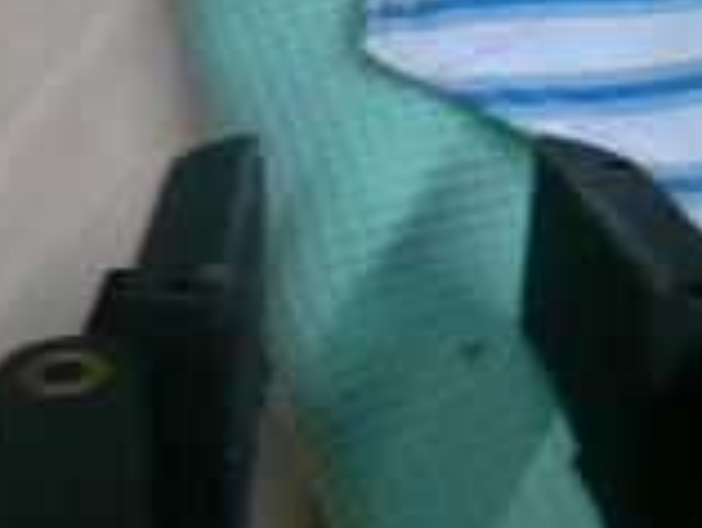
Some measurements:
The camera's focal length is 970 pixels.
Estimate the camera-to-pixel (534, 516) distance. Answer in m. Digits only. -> 0.093
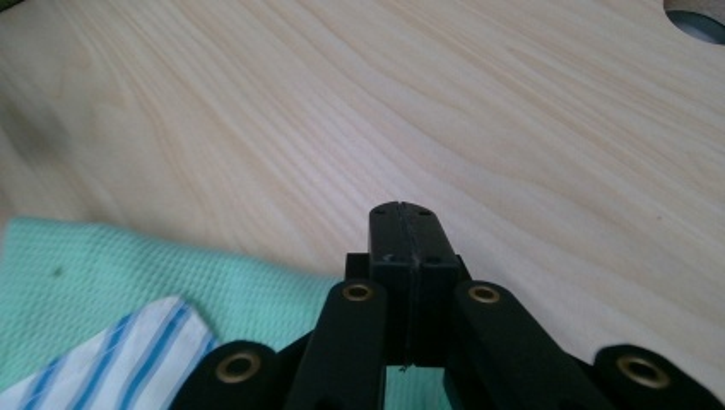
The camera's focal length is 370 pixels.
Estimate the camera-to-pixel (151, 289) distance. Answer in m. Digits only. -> 0.141
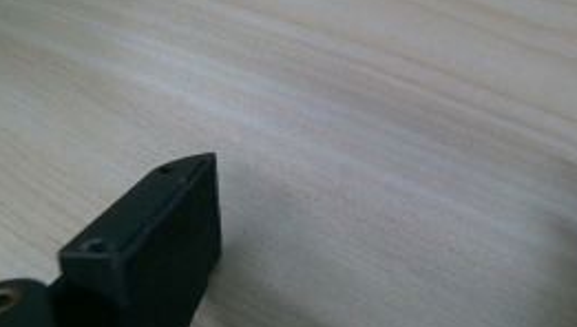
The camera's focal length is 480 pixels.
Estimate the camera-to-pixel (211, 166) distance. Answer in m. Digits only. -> 0.088
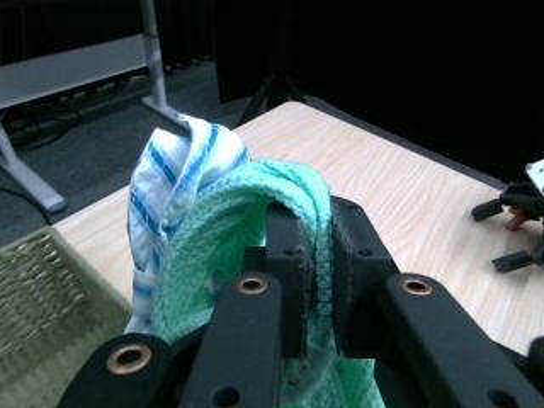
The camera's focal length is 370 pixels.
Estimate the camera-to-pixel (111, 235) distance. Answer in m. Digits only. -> 0.462
